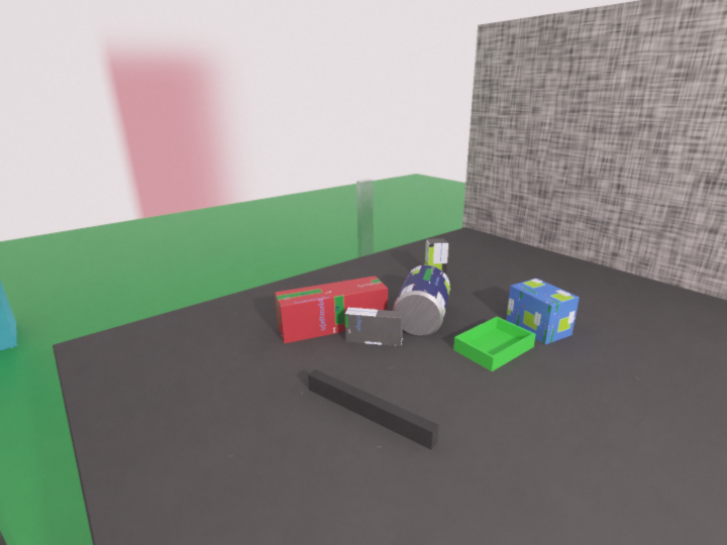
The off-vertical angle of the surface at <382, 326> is 0°.
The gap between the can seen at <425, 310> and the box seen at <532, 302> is 0.091 m.
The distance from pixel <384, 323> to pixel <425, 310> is 0.063 m.
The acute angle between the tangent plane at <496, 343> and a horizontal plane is 0°.
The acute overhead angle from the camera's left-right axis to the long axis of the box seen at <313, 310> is 21°.
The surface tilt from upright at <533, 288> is 90°.
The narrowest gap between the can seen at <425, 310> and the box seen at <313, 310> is 0.014 m.
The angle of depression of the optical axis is 23°.
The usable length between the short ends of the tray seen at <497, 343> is 0.087 m.
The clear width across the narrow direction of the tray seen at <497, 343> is 0.058 m.
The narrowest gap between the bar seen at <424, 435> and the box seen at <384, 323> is 0.104 m.
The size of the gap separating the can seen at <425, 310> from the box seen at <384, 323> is 0.012 m.
